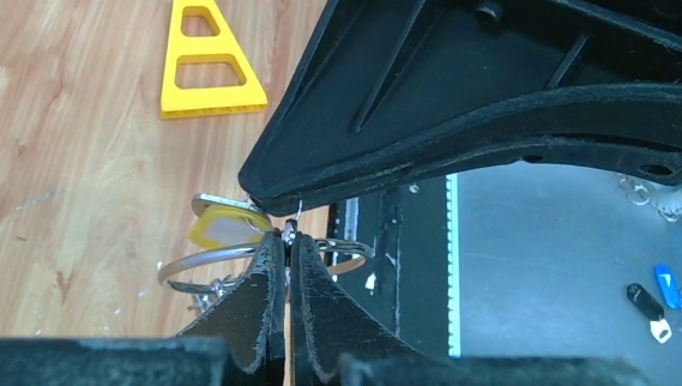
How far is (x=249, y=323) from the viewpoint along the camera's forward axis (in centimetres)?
8.4

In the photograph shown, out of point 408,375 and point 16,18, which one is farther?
point 16,18

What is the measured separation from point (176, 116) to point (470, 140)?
1.168 feet

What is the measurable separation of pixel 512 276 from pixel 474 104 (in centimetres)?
43.4

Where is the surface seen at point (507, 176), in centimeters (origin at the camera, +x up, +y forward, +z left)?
(1.8, 57.5, -17.8)

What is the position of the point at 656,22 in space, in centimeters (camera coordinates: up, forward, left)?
(3.6, 11.4, -6.6)

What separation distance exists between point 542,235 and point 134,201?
412mm

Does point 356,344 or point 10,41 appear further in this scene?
point 10,41

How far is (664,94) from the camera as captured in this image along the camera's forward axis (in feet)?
0.368

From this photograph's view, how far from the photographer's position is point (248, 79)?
468 millimetres

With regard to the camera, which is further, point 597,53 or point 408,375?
point 597,53

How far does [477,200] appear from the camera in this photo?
54.8cm

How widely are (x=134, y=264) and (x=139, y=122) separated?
122mm

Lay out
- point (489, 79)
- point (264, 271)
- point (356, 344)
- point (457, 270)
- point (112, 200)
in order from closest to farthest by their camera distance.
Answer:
point (356, 344), point (264, 271), point (489, 79), point (112, 200), point (457, 270)

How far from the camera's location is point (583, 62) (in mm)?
128

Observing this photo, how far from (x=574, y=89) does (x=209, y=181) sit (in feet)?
1.178

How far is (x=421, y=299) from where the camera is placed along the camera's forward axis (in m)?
0.482

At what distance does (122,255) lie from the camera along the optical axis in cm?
39.0

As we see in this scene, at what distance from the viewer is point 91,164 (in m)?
0.401

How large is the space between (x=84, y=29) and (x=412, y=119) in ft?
1.325

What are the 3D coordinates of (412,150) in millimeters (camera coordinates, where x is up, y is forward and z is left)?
(11, 137, -18)

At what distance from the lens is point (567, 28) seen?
12.4 centimetres

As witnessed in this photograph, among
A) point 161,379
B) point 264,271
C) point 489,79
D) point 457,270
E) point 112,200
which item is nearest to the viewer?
point 161,379
